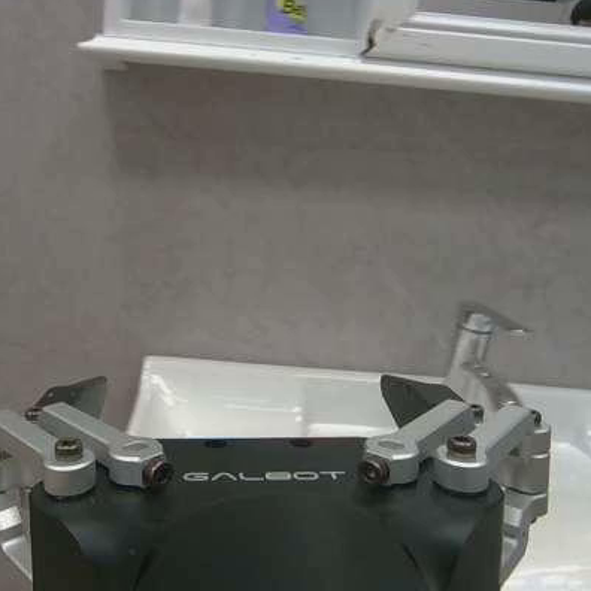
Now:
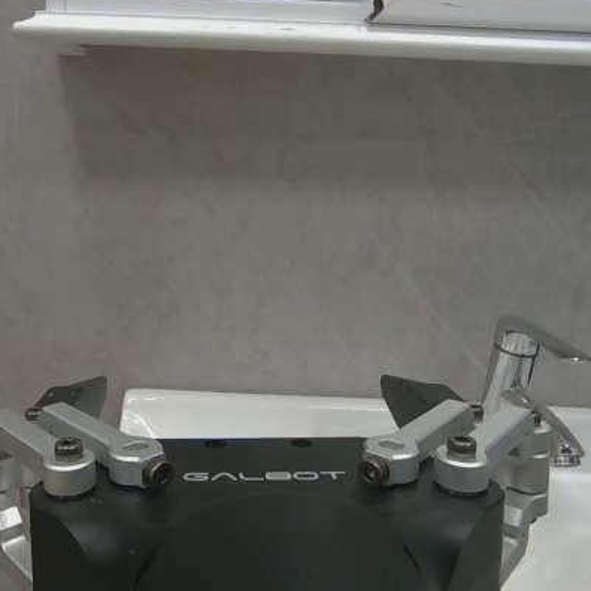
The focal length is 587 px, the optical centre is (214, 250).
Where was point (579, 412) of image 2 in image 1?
[530, 388]
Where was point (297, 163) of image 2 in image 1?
[299, 168]
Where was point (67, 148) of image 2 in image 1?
[106, 147]
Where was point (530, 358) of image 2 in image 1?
[486, 335]
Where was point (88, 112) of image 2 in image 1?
[126, 118]
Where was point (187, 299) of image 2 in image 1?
[201, 280]
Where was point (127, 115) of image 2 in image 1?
[158, 122]
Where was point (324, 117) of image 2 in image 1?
[323, 130]
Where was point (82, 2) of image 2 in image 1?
[132, 28]
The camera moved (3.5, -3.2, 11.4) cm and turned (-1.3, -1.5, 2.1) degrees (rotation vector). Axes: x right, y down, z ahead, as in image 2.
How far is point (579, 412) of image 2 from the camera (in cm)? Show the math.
Match in image 1: (530, 388)
Lens distortion: small
Without the rotation = (530, 388) rotated by (1.3, 1.5, -2.1) degrees = (553, 364)
Shift in y = 364 - 412 = -48 px
Pixels from centre = 364 - 250 = 114 px
Depth = (focal length * move down - pixels from centre * move ahead) / shift = (587 * (-3.2) - 114 * 11.4) / (-48) = (-1878.4 - 1299.6) / (-48) = -3178 / (-48) = 66.2 cm
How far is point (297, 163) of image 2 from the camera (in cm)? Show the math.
Match in image 1: (299, 168)
Lens distortion: small
Without the rotation = (299, 168) rotated by (1.3, 1.5, -2.1) degrees = (312, 151)
Shift in x = 312 - 297 = 15 px
Pixels from centre = 312 - 214 = 98 px
Depth = (focal length * move right - pixels from centre * move ahead) / shift = (587 * 3.5 - 98 * 11.4) / 15 = (2054.5 - 1117.2) / 15 = 937.3 / 15 = 62.5 cm
